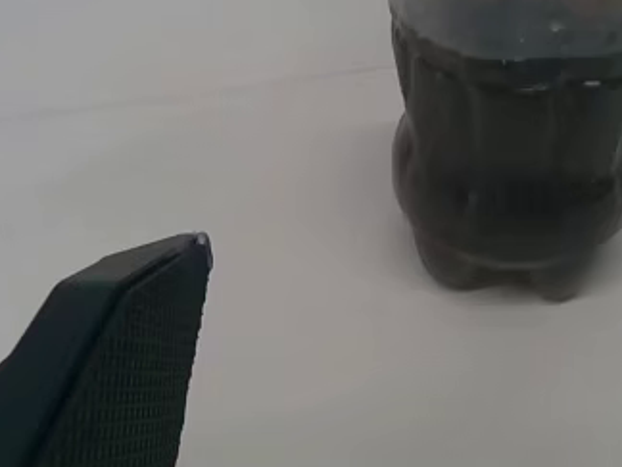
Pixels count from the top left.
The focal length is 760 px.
Depth ordering question: the spot at (x=177, y=133) in front of the dark brown cola-like drink located at (x=521, y=156) relative to the camera? Answer: no
If I drew a straight line from the spot at (x=43, y=431) to the dark brown cola-like drink located at (x=521, y=156), how long would it be, in millimetres? Answer: 126
The spot at (x=402, y=60) and the spot at (x=621, y=4): distance, in millimetres? Answer: 49
